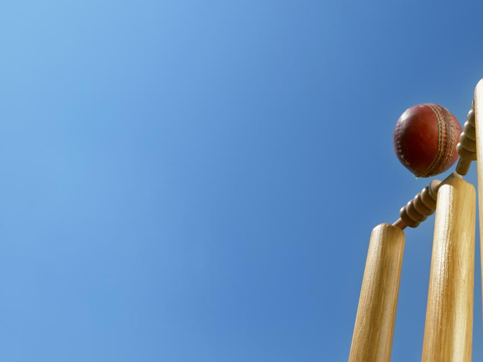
In camera coordinates, the red cricket ball at (427, 139) has a depth of 81.7 centimetres.
The real width of the red cricket ball at (427, 139) is roughly 7.2 centimetres.
